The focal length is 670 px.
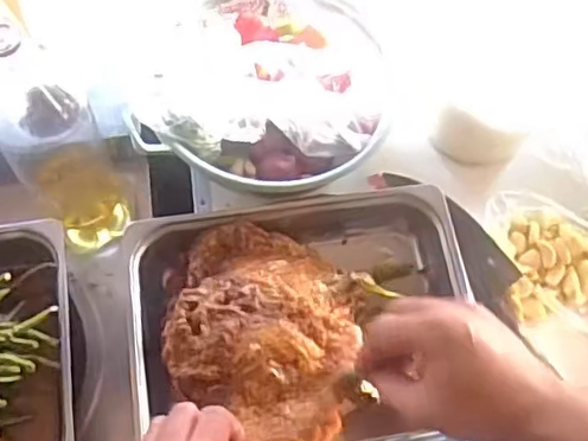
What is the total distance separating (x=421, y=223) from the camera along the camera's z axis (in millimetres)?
679

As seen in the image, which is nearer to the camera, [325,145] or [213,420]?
[213,420]

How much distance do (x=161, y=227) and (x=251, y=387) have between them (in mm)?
178

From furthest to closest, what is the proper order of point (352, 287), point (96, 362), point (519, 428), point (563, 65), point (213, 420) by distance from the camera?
1. point (563, 65)
2. point (96, 362)
3. point (352, 287)
4. point (213, 420)
5. point (519, 428)

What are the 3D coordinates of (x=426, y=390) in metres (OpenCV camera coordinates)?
(0.090, 0.116, 0.464)

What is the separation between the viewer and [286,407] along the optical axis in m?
0.594

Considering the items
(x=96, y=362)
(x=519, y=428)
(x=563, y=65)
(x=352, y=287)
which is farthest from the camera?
(x=563, y=65)

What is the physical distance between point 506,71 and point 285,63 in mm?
400

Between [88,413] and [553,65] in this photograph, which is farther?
[553,65]

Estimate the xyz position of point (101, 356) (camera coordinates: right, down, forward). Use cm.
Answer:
(-20.5, 14.4, 70.7)

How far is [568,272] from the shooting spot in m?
0.695

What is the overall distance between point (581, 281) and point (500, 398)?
307 millimetres

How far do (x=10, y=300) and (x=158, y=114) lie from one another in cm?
24.1

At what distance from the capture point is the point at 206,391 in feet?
1.971

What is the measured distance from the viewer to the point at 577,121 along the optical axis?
90.7 centimetres

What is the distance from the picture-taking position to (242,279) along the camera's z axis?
2.088ft

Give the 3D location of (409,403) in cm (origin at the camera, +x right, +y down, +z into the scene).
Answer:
(8.0, 12.7, 46.9)

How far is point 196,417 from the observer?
0.525m

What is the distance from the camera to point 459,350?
45.2cm

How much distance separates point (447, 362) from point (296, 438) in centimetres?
17.9

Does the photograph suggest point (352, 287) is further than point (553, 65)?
No

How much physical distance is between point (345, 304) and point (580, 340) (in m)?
0.256

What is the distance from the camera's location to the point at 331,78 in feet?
2.371
